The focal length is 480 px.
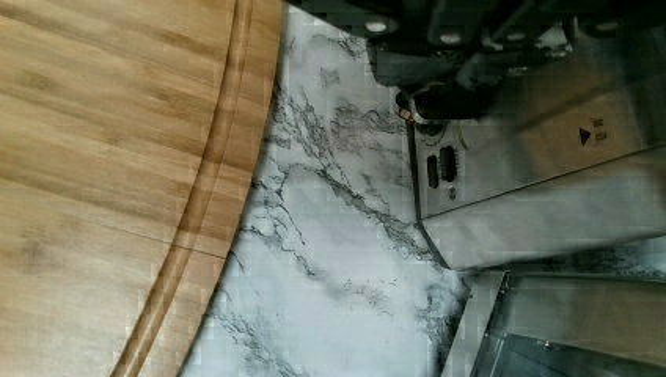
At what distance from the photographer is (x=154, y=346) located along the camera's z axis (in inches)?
8.51

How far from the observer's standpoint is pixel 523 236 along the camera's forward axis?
186 mm

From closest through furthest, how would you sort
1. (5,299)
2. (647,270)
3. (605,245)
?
(605,245) → (5,299) → (647,270)

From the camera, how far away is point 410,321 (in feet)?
0.871

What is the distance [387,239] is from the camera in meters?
0.272

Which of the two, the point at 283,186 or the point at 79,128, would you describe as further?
the point at 283,186

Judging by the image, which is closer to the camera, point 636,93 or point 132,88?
point 636,93

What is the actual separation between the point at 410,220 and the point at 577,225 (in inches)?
4.90

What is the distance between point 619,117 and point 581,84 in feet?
0.055

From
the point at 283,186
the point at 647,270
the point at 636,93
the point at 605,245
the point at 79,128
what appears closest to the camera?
the point at 636,93

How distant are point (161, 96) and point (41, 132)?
5.5 centimetres

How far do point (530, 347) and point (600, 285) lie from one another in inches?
1.70

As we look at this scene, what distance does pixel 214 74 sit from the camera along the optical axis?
248mm

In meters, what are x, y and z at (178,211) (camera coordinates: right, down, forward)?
(-0.077, 0.013, 0.230)

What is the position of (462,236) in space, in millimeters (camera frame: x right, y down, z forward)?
(56, 24, 222)

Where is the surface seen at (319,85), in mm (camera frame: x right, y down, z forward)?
(-12, -57, 281)

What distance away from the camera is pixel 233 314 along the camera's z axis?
0.798ft

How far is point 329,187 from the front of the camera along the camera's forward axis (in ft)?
0.887

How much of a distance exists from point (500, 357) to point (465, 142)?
0.096 m

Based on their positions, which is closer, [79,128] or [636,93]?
[636,93]

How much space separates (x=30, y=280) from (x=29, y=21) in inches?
4.79

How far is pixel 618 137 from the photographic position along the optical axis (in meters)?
0.139

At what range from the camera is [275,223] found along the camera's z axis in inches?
10.19
